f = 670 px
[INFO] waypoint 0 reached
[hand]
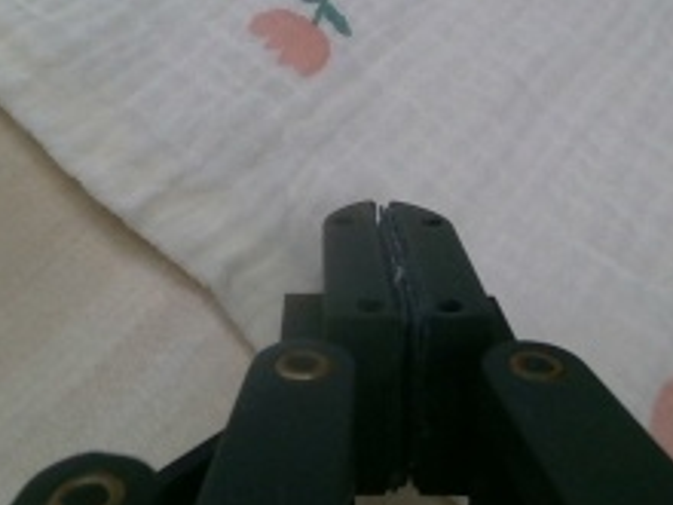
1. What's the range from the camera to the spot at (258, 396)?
The distance between the lens and the spot at (258, 396) is 6.5 cm.
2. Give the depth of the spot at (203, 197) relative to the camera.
From where the picture was taken, the spot at (203, 197) is about 11.9 cm away.
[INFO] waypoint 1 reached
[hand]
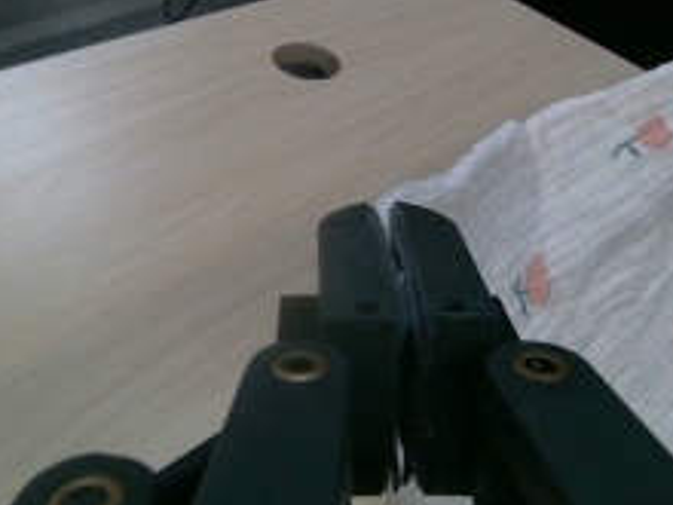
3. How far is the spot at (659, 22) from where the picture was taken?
Judging by eye, the spot at (659, 22) is 96.6 cm from the camera.
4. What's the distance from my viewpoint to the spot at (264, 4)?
In this image, the depth of the spot at (264, 4) is roughly 50.9 cm.
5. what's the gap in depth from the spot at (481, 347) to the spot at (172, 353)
The front-to-back separation from the spot at (481, 347) back to the spot at (172, 353) is 20.6 cm.
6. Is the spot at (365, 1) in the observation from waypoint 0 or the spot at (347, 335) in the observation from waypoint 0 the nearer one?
From the camera's viewpoint, the closer of the spot at (365, 1) in the observation from waypoint 0 and the spot at (347, 335) in the observation from waypoint 0 is the spot at (347, 335) in the observation from waypoint 0.
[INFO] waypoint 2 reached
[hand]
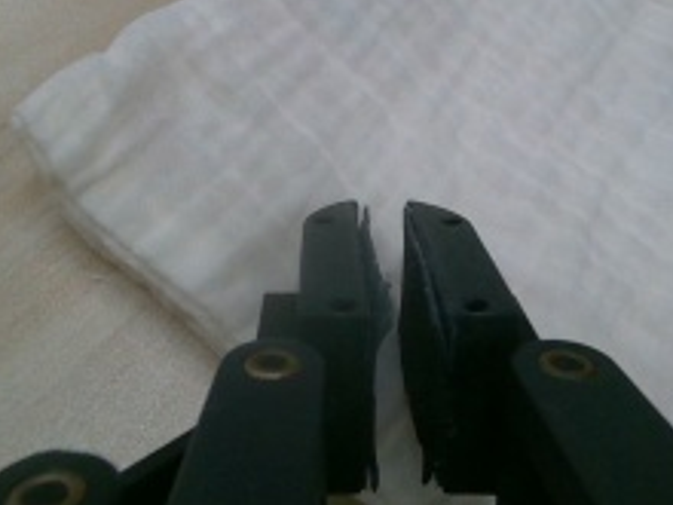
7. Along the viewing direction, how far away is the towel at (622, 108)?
From the viewpoint of this photo, the towel at (622, 108) is 13.9 cm away.
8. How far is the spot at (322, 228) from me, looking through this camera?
From the viewpoint of this photo, the spot at (322, 228) is 9.3 cm away.
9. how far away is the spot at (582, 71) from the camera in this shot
Measured from the camera, the spot at (582, 71) is 14.3 cm away.
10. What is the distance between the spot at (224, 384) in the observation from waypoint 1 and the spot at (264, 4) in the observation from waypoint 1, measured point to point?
The straight-line distance between the spot at (224, 384) in the observation from waypoint 1 and the spot at (264, 4) in the observation from waypoint 1 is 33.9 cm.
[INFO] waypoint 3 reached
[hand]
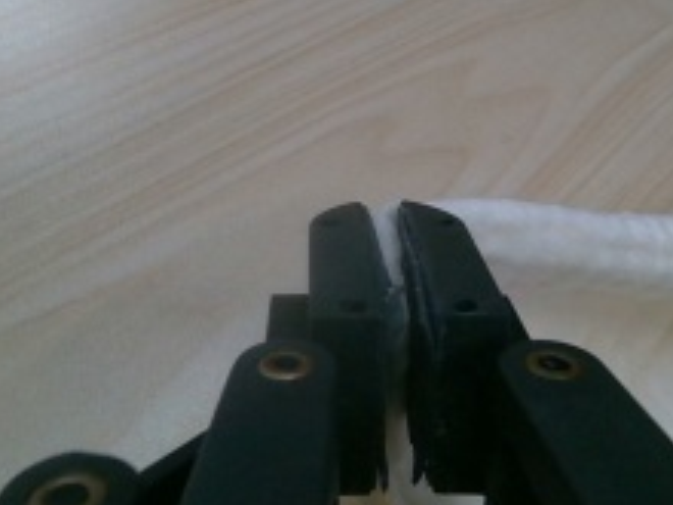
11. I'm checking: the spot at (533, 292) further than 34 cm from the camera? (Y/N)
N.
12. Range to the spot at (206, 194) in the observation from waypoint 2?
Measured from the camera, the spot at (206, 194) in the observation from waypoint 2 is 10.1 cm away.
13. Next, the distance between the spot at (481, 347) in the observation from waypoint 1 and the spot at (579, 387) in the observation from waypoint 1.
The Euclidean distance from the spot at (481, 347) in the observation from waypoint 1 to the spot at (579, 387) in the observation from waypoint 1 measures 1.3 cm.
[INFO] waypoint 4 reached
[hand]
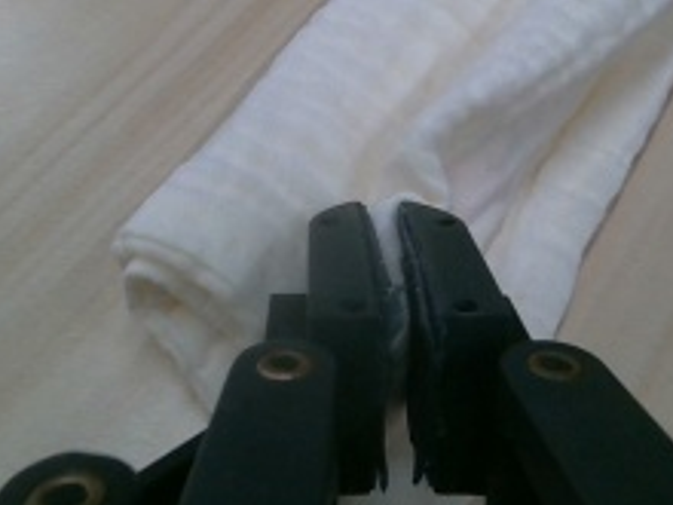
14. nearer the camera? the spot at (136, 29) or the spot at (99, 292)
Of the spot at (136, 29) and the spot at (99, 292), nearest the camera position is the spot at (99, 292).
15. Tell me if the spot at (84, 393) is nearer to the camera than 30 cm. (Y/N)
Y.
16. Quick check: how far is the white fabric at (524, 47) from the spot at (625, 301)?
Measured in 3D, the distance from the white fabric at (524, 47) to the spot at (625, 301) is 5.4 cm.
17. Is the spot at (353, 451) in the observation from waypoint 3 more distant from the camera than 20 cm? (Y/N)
N.
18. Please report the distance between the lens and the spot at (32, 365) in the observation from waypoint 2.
The spot at (32, 365) in the observation from waypoint 2 has a depth from the camera of 10.3 cm.
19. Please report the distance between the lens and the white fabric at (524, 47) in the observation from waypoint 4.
The camera is separated from the white fabric at (524, 47) in the observation from waypoint 4 by 13.5 cm.
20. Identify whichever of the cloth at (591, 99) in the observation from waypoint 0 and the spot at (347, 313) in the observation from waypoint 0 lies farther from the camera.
Seen from the camera, of the cloth at (591, 99) in the observation from waypoint 0 and the spot at (347, 313) in the observation from waypoint 0 the further one is the cloth at (591, 99) in the observation from waypoint 0.
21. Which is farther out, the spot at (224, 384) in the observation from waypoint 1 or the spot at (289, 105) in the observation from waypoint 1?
In terms of distance to the camera, between the spot at (224, 384) in the observation from waypoint 1 and the spot at (289, 105) in the observation from waypoint 1 the larger belongs to the spot at (289, 105) in the observation from waypoint 1.
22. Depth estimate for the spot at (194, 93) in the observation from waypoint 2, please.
Judging by eye, the spot at (194, 93) in the observation from waypoint 2 is 11.3 cm from the camera.
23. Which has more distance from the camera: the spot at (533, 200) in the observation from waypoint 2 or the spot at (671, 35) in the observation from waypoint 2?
Of the spot at (671, 35) in the observation from waypoint 2 and the spot at (533, 200) in the observation from waypoint 2, the more remote from the camera is the spot at (671, 35) in the observation from waypoint 2.
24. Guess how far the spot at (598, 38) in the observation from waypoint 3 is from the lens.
The distance between the lens and the spot at (598, 38) in the observation from waypoint 3 is 21.8 cm.
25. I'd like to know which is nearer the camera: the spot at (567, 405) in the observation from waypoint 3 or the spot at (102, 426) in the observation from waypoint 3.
The spot at (567, 405) in the observation from waypoint 3 and the spot at (102, 426) in the observation from waypoint 3 differ in depth, and the closer of them is the spot at (567, 405) in the observation from waypoint 3.
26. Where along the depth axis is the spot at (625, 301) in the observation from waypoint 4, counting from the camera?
Relative to the camera, the spot at (625, 301) in the observation from waypoint 4 sits at a depth of 12.6 cm.
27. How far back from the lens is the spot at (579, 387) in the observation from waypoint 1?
From where the picture was taken, the spot at (579, 387) in the observation from waypoint 1 is about 6.8 cm away.
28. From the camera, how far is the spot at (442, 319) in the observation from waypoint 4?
The estimated depth of the spot at (442, 319) in the observation from waypoint 4 from the camera is 7.6 cm.
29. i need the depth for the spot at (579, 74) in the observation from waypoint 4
Relative to the camera, the spot at (579, 74) in the observation from waypoint 4 sits at a depth of 13.9 cm.
